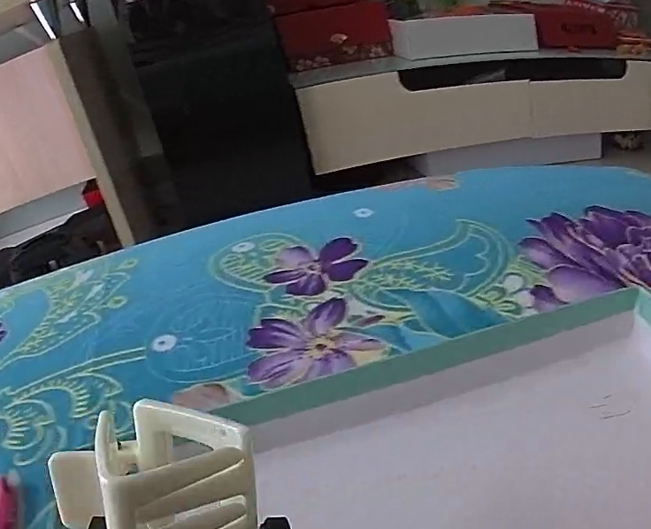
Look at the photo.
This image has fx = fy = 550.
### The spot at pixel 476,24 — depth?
Maybe 132.9cm.

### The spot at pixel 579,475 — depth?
Maybe 19.4cm.

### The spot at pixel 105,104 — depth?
Maybe 110.5cm.

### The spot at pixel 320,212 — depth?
Maybe 40.6cm.

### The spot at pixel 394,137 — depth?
Maybe 135.5cm.

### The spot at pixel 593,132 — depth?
Maybe 148.7cm.

